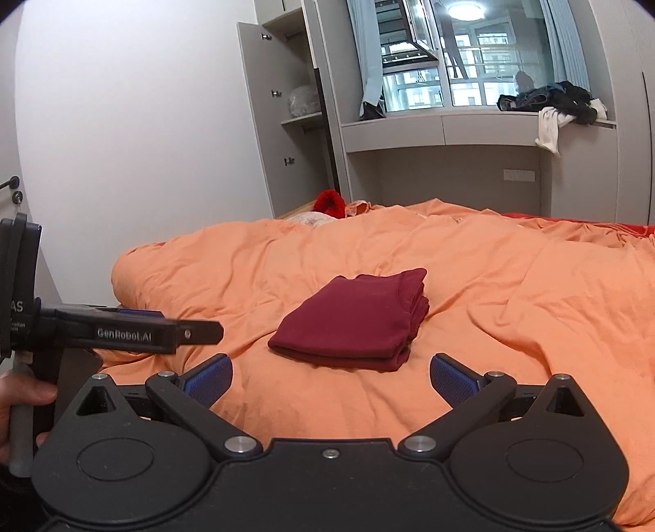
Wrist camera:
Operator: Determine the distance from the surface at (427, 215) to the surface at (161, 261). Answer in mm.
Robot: ~1084 millimetres
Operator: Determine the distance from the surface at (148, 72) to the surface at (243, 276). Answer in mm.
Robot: ~1457 millimetres
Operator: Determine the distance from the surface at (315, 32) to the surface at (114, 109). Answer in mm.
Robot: ~1316 millimetres
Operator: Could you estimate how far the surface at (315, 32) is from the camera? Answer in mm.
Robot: ~1499 millimetres
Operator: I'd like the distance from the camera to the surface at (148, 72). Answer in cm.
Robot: ~117.5 centimetres
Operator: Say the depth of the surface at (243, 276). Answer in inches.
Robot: ~30.6 inches
